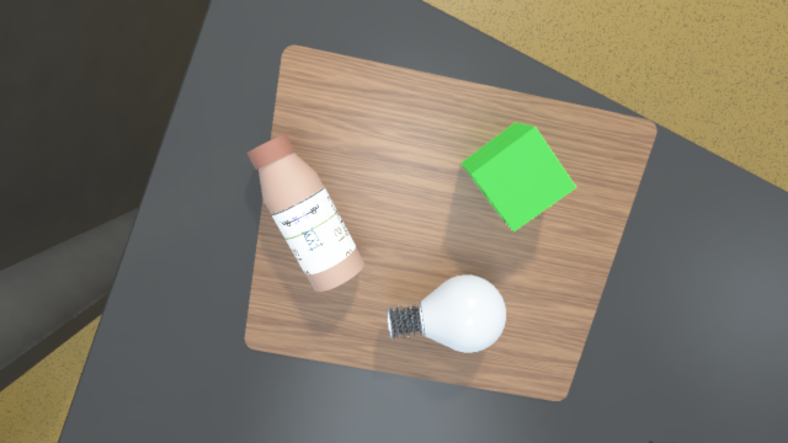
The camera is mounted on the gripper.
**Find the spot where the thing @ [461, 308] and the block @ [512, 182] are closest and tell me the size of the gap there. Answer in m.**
0.046

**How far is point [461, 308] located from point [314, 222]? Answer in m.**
0.118

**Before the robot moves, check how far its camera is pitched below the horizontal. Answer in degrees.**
75

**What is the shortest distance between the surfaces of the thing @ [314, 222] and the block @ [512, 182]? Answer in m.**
0.096

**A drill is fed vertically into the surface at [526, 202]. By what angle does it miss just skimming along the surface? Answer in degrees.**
90

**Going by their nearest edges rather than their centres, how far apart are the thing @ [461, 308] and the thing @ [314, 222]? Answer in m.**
0.037

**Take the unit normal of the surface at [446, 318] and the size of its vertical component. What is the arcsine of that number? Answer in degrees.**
51

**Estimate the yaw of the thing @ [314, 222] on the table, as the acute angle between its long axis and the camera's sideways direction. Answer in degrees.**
64

